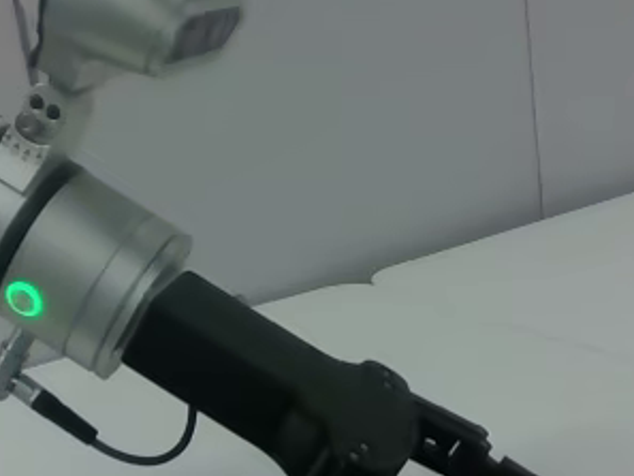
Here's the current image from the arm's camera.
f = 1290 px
> When you look at this picture and think about how far things are from the camera, which would you say is nearer, the spot at pixel (327,20) or the spot at pixel (150,434)?
spot at pixel (150,434)
> Checking: how far is the spot at pixel (90,165) from the pale wall at (376,39) in centimeters? Number only.
23.7
> Estimate the distance between the camera and the pale wall at (376,39). [centimeters] Number only.
96.8
> closer one? the spot at pixel (630,378) / the spot at pixel (460,306)
spot at pixel (630,378)
